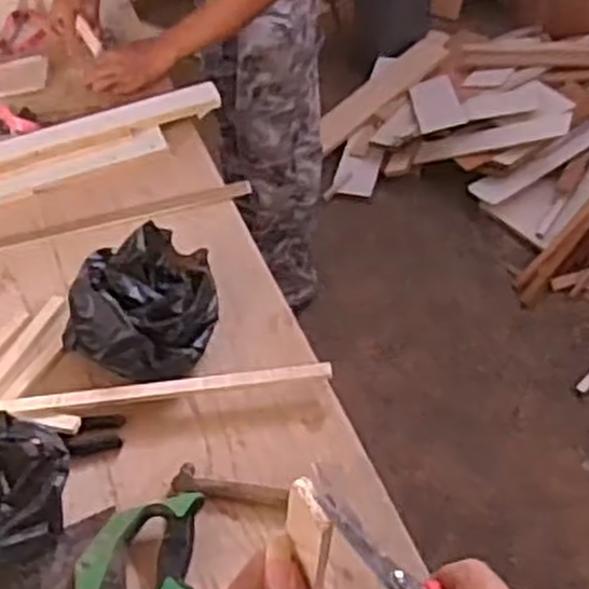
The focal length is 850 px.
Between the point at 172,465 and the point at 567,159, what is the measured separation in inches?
59.86

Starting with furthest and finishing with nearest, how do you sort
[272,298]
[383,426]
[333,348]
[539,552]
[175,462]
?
[333,348] → [383,426] → [539,552] → [272,298] → [175,462]

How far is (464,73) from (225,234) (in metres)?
1.46

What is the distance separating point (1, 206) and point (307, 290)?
824mm

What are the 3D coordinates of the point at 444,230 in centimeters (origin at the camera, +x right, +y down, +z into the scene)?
(40.1, -17.1, 230.5)

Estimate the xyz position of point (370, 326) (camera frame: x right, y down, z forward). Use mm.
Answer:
(198, 84, 2240)

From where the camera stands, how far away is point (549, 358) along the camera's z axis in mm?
1963

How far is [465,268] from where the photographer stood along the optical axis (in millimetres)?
2264

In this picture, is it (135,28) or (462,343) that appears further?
(462,343)

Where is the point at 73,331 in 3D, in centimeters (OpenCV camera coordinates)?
(-28.5, 4.8, 109.3)

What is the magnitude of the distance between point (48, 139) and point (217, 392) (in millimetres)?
598

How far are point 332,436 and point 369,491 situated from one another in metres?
0.08

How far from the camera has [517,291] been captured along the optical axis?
215.5cm

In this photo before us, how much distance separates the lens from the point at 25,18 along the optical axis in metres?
1.68

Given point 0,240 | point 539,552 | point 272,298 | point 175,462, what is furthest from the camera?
point 539,552

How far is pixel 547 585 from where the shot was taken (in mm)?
1704

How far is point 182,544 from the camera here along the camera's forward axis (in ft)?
2.99

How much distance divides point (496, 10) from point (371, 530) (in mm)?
2235

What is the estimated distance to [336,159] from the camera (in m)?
2.39

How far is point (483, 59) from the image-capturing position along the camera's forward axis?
8.169 feet

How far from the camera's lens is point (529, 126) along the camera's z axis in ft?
7.12

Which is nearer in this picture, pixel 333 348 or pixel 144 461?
pixel 144 461
